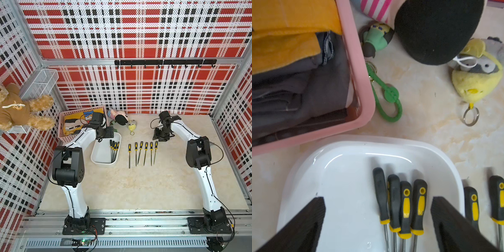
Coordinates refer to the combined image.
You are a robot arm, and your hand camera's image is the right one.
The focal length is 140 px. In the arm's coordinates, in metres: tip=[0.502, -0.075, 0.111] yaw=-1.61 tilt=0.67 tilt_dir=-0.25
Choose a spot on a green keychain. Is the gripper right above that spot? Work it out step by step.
Green keychain: at (388, 96)
Spot straight below the gripper: (366, 178)
Error right in the picture ≈ 0.031 m
Error up in the picture ≈ 0.106 m
Picture right, in the arm's axes = (cos(yaw), sin(yaw)) = (cos(-1.61), sin(-1.61)) = (-0.039, -0.999)
Picture up, in the arm's axes = (-sin(yaw), cos(yaw)) = (0.999, -0.039)
Move = error right × picture right + error up × picture up = 0.031 × (-0.039, -0.999) + 0.106 × (0.999, -0.039) = (0.105, -0.035) m
Target = tip + move = (0.502, -0.075) + (0.105, -0.035) = (0.607, -0.110) m
Distance to move = √(0.105² + (-0.035)²) = 0.111 m
Lined up (within 0.02 m)? 0.111 ≥ 0.02, so no
